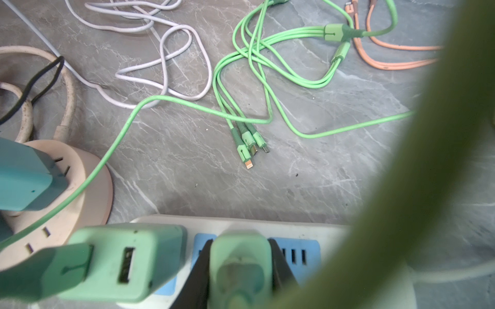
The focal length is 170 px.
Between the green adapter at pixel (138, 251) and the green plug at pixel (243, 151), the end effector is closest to the green adapter.
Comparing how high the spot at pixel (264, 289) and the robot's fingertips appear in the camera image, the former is lower.
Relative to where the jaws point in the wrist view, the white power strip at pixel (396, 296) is 3.1 centimeters down.
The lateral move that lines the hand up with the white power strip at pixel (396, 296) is 9.2 centimeters to the right.
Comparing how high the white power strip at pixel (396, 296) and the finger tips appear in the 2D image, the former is lower.
